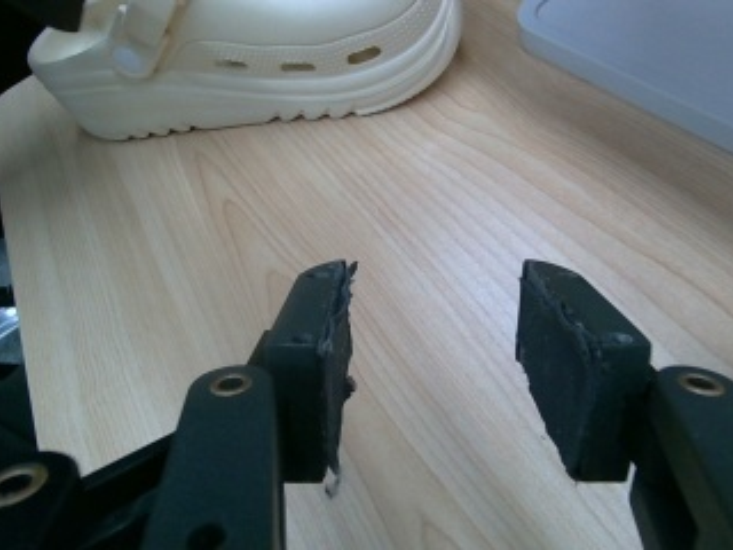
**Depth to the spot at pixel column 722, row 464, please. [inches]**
2.1 inches

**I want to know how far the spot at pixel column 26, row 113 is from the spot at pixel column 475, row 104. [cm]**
34.0 centimetres

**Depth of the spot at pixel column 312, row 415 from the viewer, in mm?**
76 millimetres

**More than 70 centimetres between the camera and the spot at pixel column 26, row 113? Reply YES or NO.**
NO

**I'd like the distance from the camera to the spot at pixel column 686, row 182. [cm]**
19.5 centimetres

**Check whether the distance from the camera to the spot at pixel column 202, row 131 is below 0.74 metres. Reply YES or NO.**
YES

